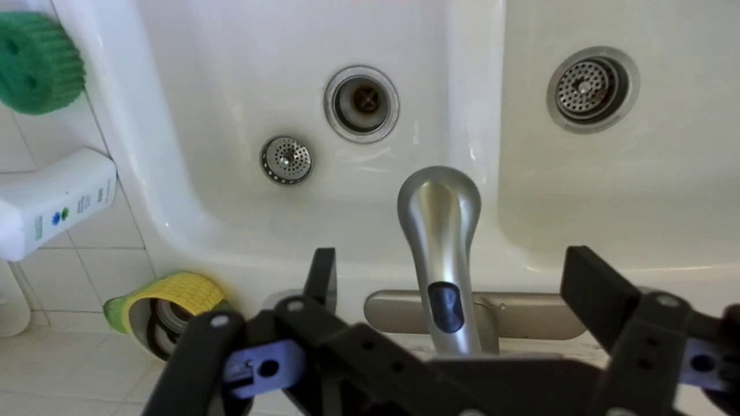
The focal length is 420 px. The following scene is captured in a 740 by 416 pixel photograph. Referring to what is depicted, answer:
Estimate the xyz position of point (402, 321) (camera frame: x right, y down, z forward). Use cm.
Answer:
(3.7, 13.5, 51.7)

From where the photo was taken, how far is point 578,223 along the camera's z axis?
1.778ft

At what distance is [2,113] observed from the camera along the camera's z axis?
0.505 meters

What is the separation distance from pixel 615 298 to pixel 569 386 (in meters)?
0.051

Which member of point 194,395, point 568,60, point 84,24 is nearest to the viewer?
point 194,395

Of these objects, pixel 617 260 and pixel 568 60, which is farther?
pixel 568 60

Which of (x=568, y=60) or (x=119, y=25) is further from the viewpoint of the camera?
(x=568, y=60)

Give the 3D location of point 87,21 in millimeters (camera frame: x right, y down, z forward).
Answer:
(-296, -197, 441)

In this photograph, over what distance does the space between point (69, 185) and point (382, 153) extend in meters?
0.394

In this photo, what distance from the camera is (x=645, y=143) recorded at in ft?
1.874

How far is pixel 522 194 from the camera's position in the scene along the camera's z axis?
0.620 m

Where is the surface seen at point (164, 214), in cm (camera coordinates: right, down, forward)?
(-26.5, 0.5, 54.1)

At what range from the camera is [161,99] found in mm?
540

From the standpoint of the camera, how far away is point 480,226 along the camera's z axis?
0.492 metres

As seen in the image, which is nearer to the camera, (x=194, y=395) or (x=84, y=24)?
(x=194, y=395)

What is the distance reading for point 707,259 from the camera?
448mm

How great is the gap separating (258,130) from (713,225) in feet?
2.039

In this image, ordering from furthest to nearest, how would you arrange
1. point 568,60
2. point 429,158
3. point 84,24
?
1. point 429,158
2. point 568,60
3. point 84,24

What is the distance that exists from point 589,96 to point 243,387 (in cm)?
59.0

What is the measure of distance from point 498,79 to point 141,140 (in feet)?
1.358

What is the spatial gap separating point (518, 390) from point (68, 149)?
0.587 m

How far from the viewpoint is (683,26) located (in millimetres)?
509

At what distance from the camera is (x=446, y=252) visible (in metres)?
0.259
